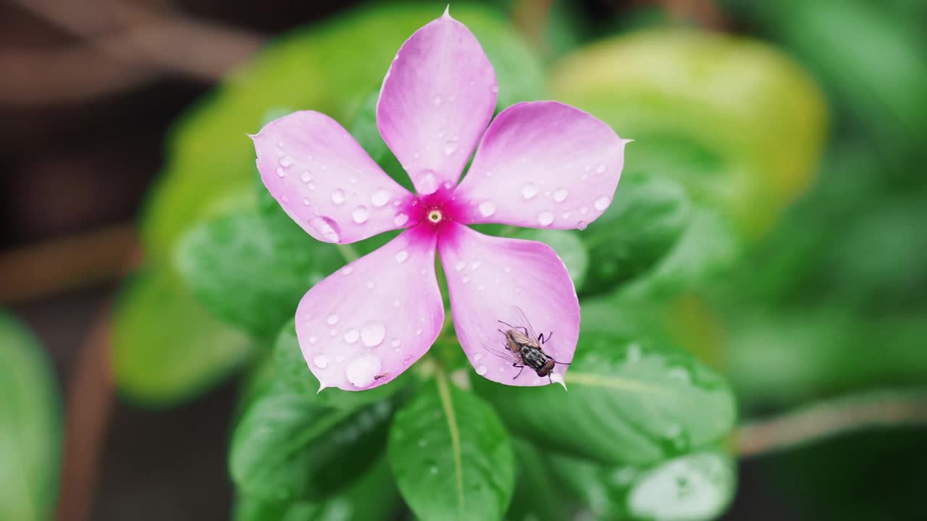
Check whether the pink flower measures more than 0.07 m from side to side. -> no
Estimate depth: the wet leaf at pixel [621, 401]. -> 0.139 m
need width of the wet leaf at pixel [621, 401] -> 0.019 m
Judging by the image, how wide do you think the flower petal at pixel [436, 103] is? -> 0.012 m
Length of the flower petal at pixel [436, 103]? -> 0.019 m
